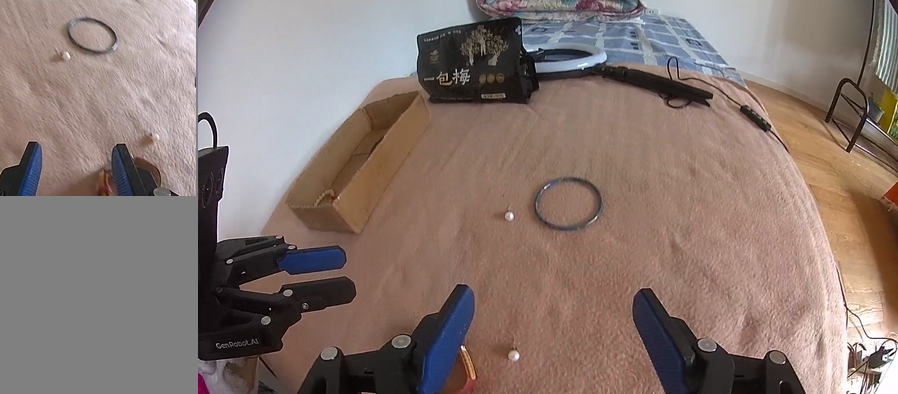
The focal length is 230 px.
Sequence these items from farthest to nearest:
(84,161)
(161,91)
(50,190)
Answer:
(161,91) → (84,161) → (50,190)

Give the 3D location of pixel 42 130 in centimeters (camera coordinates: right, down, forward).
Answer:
(-5.1, 3.1, 21.1)

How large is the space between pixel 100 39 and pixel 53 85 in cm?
10.5

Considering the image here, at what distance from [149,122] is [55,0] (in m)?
0.23

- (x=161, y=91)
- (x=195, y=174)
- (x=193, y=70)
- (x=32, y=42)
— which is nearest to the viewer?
(x=195, y=174)

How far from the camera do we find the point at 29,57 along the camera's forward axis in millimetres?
253

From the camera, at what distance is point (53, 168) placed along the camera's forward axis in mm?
194

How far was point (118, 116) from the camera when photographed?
24.5cm

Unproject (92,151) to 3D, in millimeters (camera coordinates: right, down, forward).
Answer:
(-5, 51, 215)

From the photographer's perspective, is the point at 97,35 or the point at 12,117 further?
the point at 97,35

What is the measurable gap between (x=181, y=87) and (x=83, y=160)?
0.17 metres

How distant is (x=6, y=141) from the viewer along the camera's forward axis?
19.3 centimetres

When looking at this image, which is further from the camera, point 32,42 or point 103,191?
point 32,42

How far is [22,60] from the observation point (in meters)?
0.25

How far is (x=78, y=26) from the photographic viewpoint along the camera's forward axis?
1.007 feet

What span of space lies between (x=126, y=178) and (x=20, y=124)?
142 millimetres

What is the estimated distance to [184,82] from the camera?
0.31 m

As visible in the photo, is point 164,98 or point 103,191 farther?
point 164,98

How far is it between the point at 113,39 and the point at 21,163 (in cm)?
24.9

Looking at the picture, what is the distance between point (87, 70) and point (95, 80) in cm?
1.7

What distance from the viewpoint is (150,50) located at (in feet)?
1.07

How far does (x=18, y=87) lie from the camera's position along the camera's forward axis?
22.8 cm

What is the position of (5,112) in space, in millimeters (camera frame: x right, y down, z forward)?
(-89, 14, 209)
